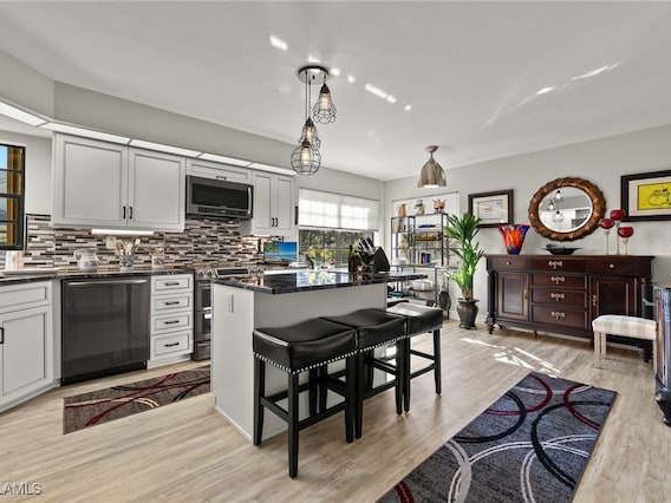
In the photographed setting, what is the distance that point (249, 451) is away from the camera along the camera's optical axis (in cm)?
196

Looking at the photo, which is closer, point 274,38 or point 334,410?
point 334,410

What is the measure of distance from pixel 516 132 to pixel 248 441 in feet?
13.8

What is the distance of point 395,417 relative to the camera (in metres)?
2.34

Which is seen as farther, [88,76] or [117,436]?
[88,76]

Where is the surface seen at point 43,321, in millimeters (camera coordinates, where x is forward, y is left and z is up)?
(2687, 2284, -550)

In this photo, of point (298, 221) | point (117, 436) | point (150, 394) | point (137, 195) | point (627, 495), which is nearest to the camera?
point (627, 495)

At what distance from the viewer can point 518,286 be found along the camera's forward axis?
14.6ft

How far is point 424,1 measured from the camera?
77.8 inches

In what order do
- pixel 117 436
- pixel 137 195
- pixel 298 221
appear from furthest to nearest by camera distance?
1. pixel 298 221
2. pixel 137 195
3. pixel 117 436

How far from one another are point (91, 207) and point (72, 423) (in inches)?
72.7

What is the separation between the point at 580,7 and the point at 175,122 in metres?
3.60

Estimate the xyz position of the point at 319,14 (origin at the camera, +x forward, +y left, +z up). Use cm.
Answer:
(207, 10, 144)

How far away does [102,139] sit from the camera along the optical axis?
10.5 feet

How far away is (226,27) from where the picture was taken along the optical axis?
2228mm

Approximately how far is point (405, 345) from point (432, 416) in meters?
0.51

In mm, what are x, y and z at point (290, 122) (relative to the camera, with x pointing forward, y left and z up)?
(3848, 509, 1455)

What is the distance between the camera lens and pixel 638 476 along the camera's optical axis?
1.73 metres

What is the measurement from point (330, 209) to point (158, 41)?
3.69 metres

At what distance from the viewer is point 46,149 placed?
3277mm

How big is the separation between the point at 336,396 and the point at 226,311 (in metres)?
0.99

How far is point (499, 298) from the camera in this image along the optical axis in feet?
15.2

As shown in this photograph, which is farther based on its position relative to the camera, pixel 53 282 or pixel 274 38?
pixel 53 282
